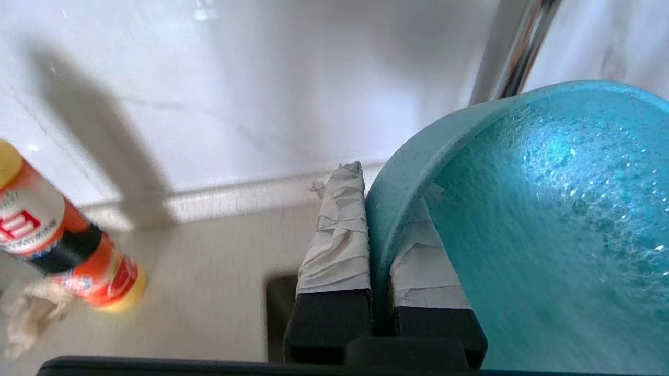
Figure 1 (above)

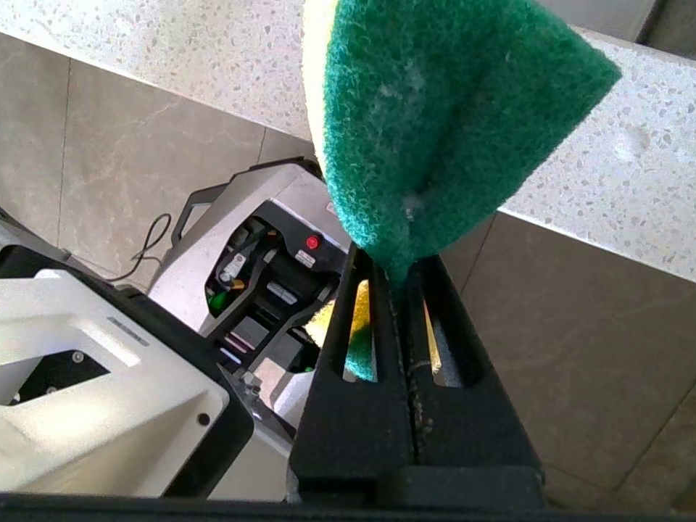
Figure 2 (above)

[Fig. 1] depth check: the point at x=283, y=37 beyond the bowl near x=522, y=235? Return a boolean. true
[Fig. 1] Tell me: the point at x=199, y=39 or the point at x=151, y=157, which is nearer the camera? point at x=199, y=39
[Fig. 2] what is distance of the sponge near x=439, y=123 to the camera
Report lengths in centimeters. 9.4
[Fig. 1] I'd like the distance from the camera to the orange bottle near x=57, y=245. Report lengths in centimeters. 25.1
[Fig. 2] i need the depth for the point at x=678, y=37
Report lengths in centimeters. 32.5
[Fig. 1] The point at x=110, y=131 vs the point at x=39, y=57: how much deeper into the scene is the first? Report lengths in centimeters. 6.2
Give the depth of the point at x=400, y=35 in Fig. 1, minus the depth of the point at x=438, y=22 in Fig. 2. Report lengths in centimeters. 22.2
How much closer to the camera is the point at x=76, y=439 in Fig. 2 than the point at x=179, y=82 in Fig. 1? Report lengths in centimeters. 6.4
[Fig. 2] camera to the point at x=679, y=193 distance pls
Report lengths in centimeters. 25.1
